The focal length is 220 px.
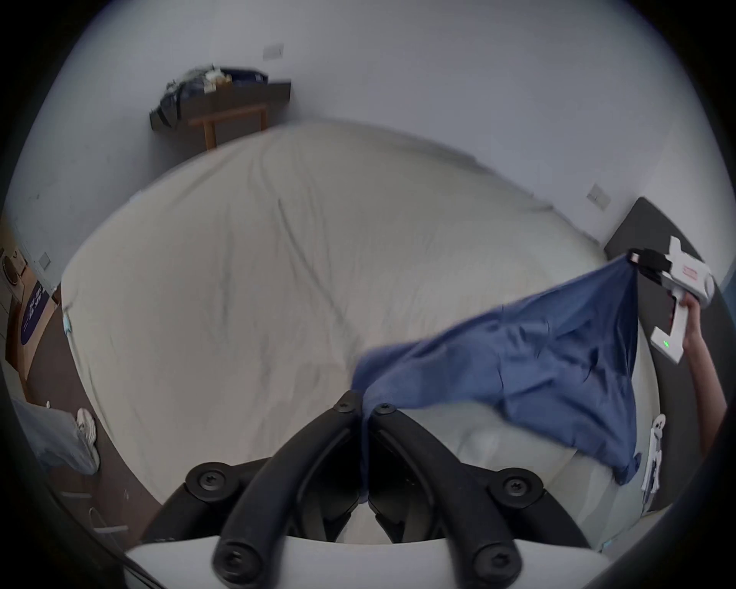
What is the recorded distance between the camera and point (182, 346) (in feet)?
0.715

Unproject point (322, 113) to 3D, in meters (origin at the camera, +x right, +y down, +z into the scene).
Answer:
(-0.296, -1.169, 1.062)

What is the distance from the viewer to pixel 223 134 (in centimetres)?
78.2

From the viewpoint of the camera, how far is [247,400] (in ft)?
0.671

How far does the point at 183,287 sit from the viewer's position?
0.893ft

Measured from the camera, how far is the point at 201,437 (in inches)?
6.36

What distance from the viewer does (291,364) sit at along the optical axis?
0.245 meters

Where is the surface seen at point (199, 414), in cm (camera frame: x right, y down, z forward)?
(-19.3, 13.6, 17.7)

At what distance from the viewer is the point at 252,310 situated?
0.281 m

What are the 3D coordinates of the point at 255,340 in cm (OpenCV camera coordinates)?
(-14.5, 5.8, 25.4)

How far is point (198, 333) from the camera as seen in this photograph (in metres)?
0.236

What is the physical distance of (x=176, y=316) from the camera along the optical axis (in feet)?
0.787
